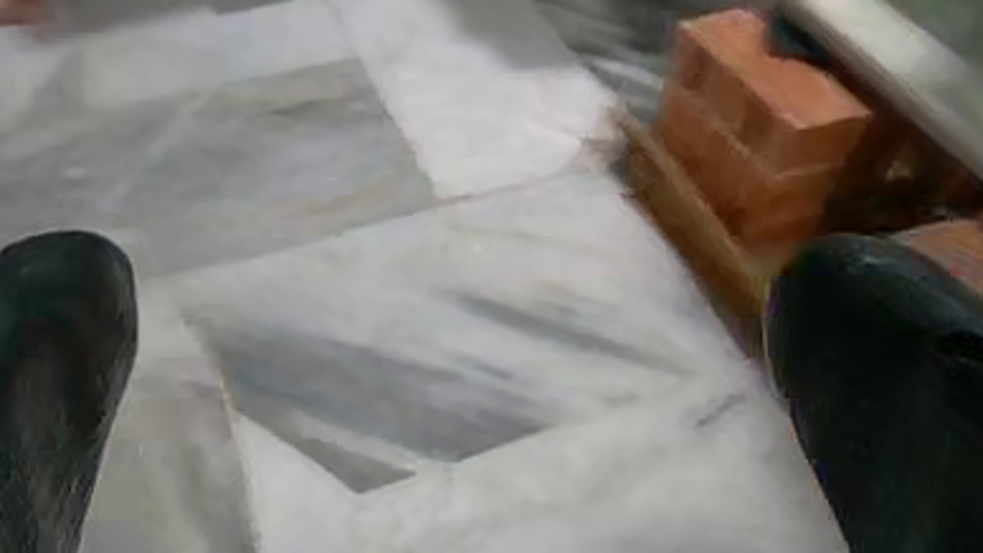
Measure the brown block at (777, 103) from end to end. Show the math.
Real span ≈ 20.9 cm
Edge pixels: (684, 24), (842, 158)
Apparent span = √((842 − 684)² + (158 − 24)²) = 207 px
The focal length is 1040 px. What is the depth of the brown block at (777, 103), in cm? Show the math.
Depth = focal length × real span ÷ apparent span = 1040 × 20.9 ÷ 207 = 105.0 cm
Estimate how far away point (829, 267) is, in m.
0.09
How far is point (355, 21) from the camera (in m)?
1.36
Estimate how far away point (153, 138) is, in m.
1.19
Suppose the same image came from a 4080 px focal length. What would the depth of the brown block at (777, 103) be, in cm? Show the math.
Depth = focal length × real span ÷ apparent span = 4080 × 20.9 ÷ 207 = 411.9 cm
